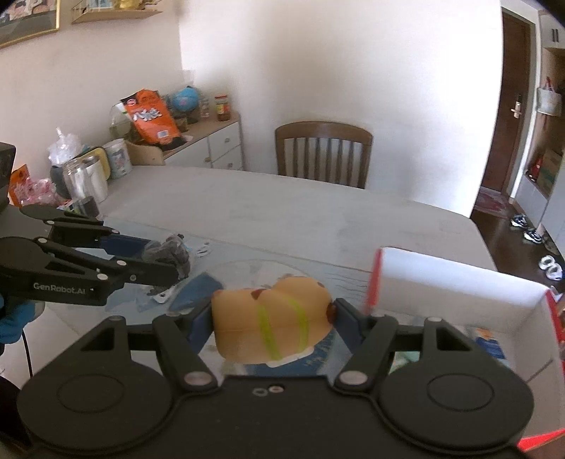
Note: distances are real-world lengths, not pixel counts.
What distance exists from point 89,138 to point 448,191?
160.4cm

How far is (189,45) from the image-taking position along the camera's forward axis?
41.97 inches

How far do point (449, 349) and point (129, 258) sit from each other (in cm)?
18.5

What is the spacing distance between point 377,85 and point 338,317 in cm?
115.9

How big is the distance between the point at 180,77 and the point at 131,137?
55.4cm

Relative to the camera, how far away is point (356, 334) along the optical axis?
9.9cm

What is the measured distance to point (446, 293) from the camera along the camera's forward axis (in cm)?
28.7

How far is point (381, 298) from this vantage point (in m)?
0.333

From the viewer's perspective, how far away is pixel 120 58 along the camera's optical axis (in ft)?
2.539

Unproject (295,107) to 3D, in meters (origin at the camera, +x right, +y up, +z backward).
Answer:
(0.091, 0.640, -1.136)

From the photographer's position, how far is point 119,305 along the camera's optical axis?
36.6 cm

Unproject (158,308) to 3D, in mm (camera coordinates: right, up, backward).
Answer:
(-177, -100, -363)

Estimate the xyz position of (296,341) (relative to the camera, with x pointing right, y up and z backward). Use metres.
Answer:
(0.010, -0.047, -0.120)

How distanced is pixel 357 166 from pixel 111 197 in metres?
1.025

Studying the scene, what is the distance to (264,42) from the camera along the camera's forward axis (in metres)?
0.969

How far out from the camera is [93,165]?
0.591m

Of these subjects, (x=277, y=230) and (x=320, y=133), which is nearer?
(x=277, y=230)

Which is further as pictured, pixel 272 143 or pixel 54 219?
pixel 272 143

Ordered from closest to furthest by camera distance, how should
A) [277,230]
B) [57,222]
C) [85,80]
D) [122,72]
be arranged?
[57,222]
[277,230]
[85,80]
[122,72]

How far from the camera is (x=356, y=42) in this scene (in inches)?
33.18

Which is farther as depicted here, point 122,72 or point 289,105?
point 289,105

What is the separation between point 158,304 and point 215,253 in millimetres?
139

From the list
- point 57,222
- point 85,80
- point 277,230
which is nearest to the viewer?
point 57,222
